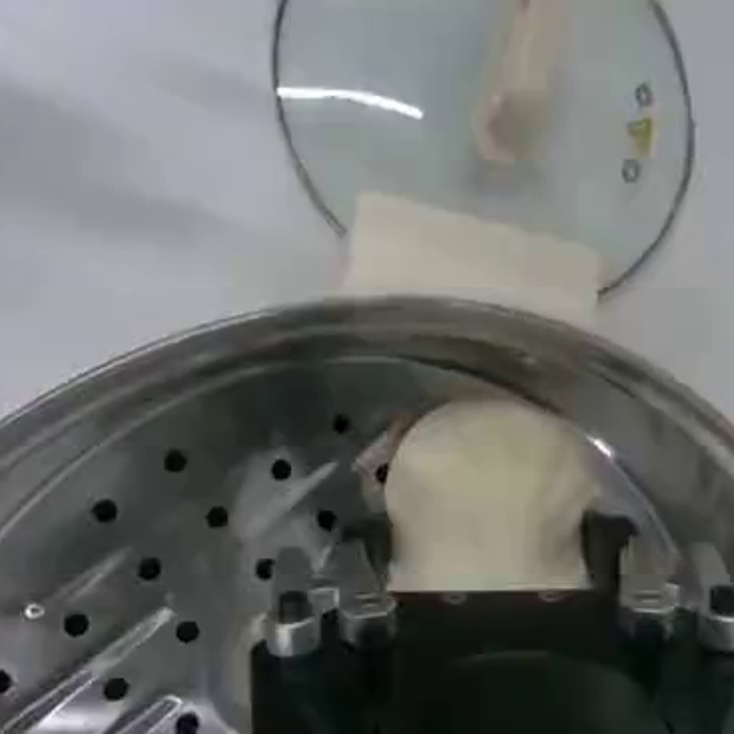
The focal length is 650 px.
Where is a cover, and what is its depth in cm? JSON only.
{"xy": [481, 100], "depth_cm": 39.0}
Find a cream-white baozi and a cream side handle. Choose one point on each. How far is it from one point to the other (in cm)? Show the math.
Cream-white baozi: pixel (481, 481), depth: about 19.3 cm
Cream side handle: pixel (471, 260), depth: about 18.2 cm
Gap across the image: about 6.3 cm
Depth gap = 19.3 - 18.2 = 1.1 cm
Distance = sqrt(gap across the image^2 + depth gap^2) = sqrt(6.3^2 + 1.1^2) = 6.4 cm
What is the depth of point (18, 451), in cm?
16.3
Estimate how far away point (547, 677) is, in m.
0.110
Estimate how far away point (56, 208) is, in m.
0.339
